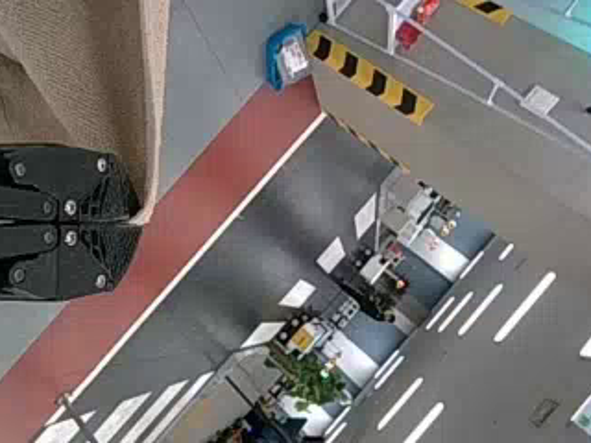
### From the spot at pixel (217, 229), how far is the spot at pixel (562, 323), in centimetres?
378.1 centimetres or so.

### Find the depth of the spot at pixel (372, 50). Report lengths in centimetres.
About 211.2 centimetres.

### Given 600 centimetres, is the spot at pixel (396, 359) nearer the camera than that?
No

